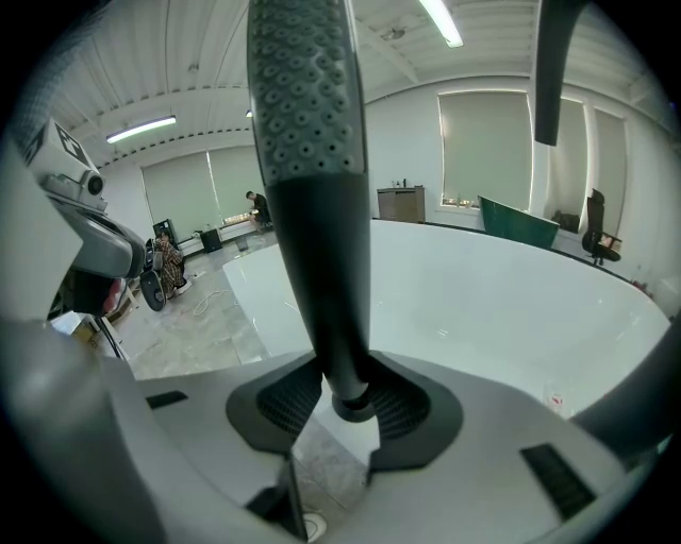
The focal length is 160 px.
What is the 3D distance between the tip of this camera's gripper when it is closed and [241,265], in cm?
52.4

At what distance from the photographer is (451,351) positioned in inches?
22.05

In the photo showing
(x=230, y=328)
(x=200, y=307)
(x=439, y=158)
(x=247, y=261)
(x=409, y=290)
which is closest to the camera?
(x=247, y=261)

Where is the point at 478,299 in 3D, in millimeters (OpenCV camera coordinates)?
(539, 114, 528)

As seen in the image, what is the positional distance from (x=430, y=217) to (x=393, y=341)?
3.099m

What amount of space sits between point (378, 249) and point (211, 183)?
497.8 centimetres

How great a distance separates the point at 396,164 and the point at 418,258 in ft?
10.588

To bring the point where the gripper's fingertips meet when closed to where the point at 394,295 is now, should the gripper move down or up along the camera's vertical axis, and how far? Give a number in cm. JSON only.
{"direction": "down", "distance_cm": 7.6}

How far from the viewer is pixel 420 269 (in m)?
0.699

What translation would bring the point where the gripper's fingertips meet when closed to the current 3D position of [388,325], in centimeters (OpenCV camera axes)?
(22.6, 21.3, 63.1)

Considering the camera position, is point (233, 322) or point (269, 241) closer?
point (233, 322)

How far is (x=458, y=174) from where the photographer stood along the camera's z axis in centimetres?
233.4

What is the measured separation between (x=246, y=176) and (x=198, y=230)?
2.003 m

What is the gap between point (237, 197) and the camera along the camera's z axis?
3.889m

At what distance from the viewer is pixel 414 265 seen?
0.718 meters

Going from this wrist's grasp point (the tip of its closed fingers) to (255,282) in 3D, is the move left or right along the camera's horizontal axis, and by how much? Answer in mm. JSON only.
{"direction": "left", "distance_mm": 221}

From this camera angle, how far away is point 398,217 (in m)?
2.949

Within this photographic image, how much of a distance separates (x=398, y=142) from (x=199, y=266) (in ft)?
15.075

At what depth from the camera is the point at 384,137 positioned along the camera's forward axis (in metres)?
2.803

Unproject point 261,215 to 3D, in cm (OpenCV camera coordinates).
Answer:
(-225.2, -152.8, 400.5)

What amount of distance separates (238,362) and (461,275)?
122.7 cm

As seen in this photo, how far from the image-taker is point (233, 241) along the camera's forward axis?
3.862 m

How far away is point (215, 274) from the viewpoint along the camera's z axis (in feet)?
6.404

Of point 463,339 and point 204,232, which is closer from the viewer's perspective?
point 463,339

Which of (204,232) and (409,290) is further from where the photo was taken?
(204,232)

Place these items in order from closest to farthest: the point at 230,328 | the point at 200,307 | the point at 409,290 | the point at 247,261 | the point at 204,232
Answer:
the point at 247,261
the point at 409,290
the point at 230,328
the point at 200,307
the point at 204,232

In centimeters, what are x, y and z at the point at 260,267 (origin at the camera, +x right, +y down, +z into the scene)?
(-26.1, -1.1, 47.1)
